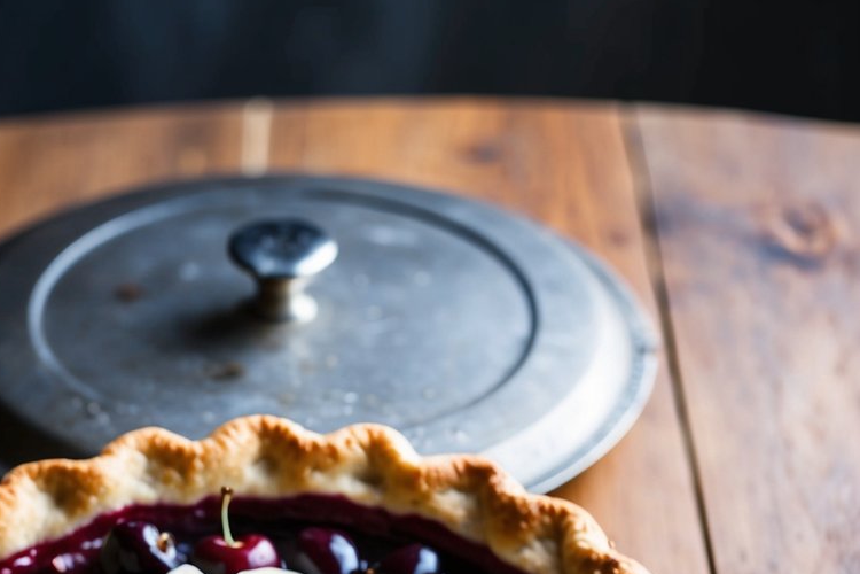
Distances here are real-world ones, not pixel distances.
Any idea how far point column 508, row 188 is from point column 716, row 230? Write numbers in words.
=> ten centimetres
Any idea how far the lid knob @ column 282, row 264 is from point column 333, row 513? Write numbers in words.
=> fourteen centimetres
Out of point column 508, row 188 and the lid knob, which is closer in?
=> the lid knob
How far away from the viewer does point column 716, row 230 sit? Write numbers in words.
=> one hundred five centimetres
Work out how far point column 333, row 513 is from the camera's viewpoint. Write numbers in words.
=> seventy-four centimetres
